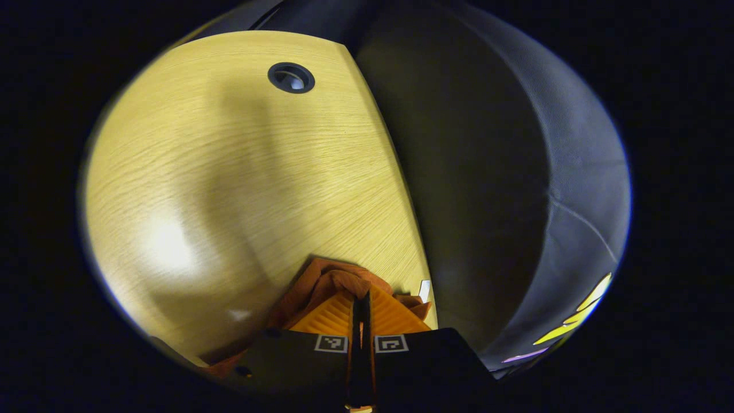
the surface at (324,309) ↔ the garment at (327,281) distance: 2.8cm
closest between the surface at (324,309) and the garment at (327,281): the surface at (324,309)
